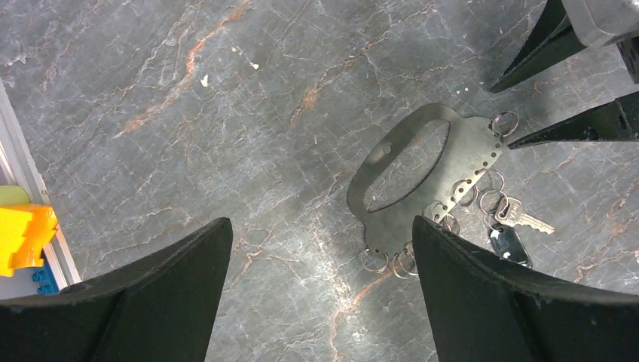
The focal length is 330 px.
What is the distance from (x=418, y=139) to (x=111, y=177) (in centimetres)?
28.3

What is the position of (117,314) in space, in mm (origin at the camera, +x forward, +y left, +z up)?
(67, 43, -27)

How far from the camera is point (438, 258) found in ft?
0.378

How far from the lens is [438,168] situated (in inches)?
11.07

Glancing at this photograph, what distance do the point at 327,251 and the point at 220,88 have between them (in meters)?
0.175

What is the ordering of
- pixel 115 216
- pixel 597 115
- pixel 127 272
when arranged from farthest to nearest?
pixel 115 216 > pixel 597 115 > pixel 127 272

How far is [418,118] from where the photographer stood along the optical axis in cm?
28.1

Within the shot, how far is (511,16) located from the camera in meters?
0.272

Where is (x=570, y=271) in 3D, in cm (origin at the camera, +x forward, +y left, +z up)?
(27.9, -21.3, -7.7)

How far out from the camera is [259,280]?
298 millimetres

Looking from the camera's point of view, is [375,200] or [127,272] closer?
[127,272]

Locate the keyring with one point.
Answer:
(463, 158)

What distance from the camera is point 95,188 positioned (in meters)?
0.305

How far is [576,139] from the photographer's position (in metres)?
0.197

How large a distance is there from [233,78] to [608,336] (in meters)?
0.295

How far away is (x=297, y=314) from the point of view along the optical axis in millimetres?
297

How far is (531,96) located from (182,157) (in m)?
0.310

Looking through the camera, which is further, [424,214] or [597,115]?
[424,214]
